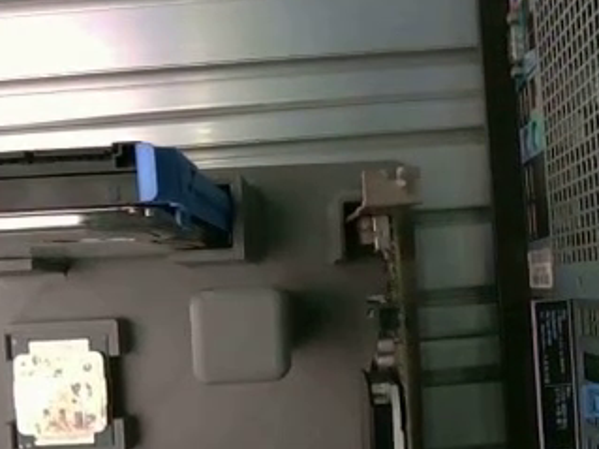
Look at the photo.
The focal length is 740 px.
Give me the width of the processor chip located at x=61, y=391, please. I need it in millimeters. 44 millimeters.
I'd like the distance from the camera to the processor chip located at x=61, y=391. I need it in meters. 0.347 meters.
